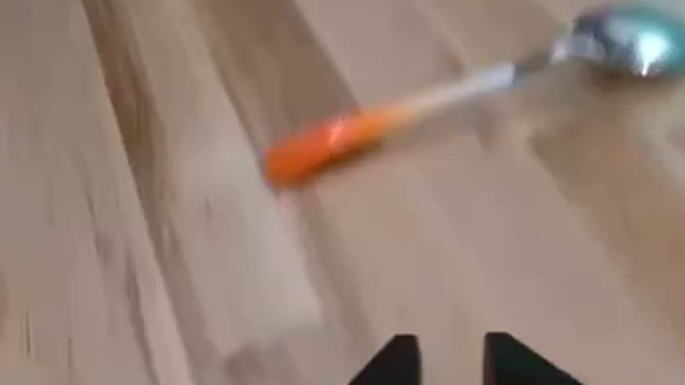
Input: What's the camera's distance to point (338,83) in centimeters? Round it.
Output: 26 cm
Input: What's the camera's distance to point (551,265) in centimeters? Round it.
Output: 20 cm
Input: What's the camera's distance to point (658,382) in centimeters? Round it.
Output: 17 cm
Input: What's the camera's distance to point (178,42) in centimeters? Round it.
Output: 29 cm
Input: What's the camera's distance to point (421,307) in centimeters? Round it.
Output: 19 cm
